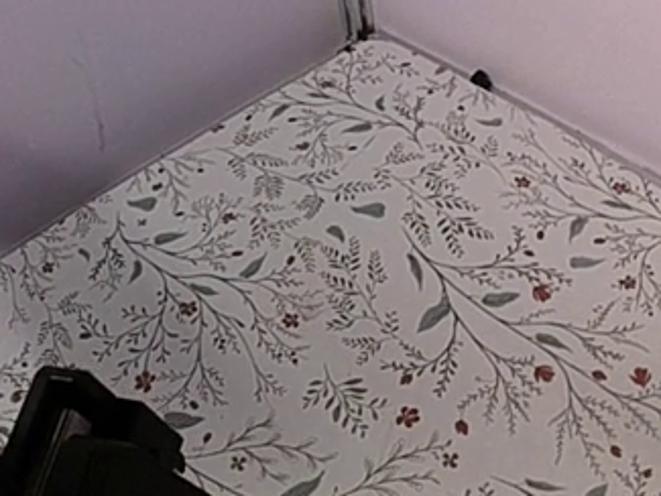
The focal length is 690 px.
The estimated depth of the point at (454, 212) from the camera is 60.9 centimetres.
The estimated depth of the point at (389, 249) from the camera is 59.2 centimetres.
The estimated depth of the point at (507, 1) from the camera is 66.0 centimetres.
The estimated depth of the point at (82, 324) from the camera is 57.8 centimetres.
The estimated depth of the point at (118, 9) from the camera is 65.8 centimetres.
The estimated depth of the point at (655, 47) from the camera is 54.7 centimetres.
